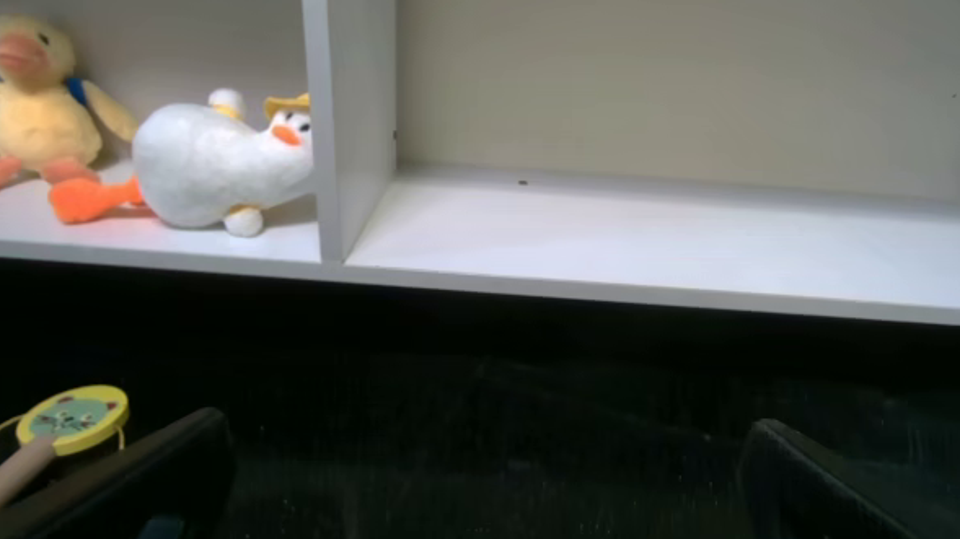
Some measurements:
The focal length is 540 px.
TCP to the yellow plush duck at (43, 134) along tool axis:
30.1 cm
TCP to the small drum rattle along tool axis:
13.2 cm
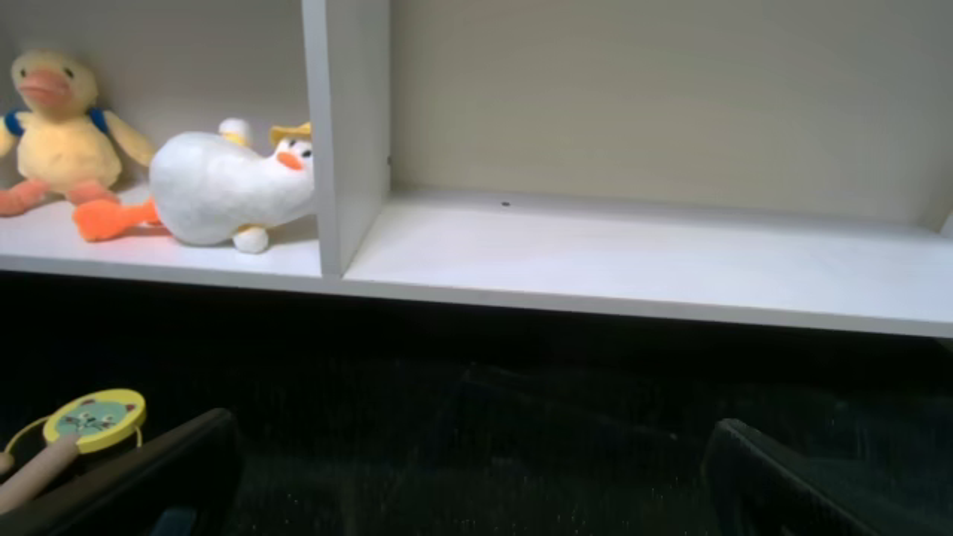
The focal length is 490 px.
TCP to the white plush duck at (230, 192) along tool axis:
21.9 cm
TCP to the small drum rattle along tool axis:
13.2 cm
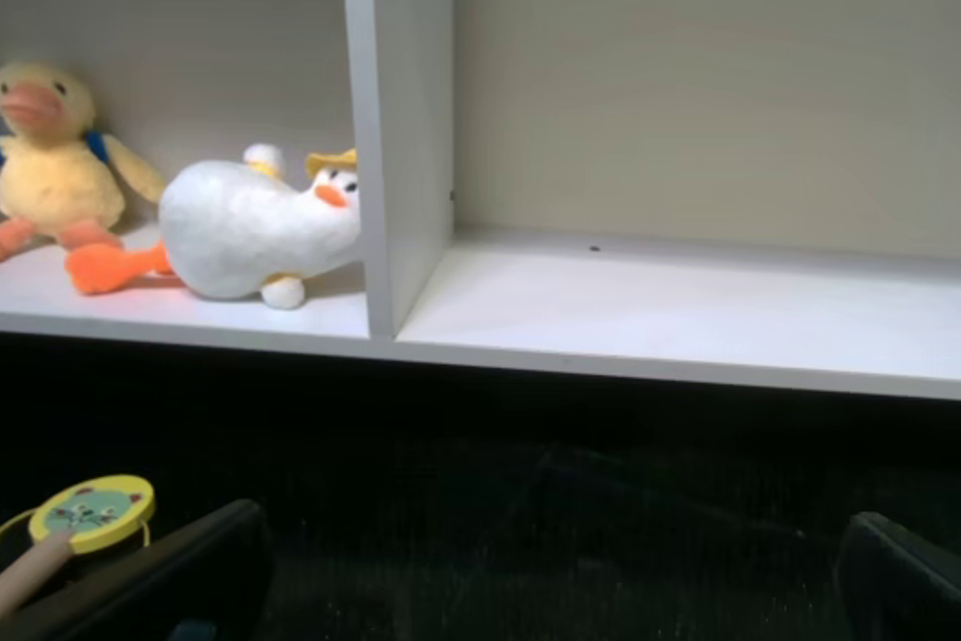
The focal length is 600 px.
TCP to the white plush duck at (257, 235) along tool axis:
21.8 cm
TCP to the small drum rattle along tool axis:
13.7 cm
